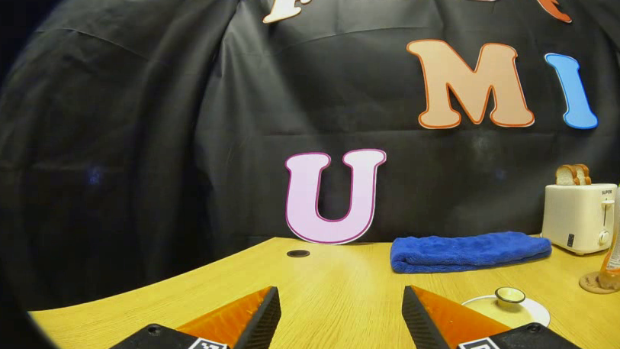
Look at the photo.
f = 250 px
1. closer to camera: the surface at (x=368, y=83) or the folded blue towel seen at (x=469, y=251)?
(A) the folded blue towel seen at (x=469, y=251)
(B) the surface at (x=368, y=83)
A
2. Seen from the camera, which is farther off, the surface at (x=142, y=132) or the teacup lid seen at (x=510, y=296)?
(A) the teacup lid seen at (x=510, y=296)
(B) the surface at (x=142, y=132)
B
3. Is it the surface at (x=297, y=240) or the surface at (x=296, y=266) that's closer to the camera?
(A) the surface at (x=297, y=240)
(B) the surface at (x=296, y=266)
B
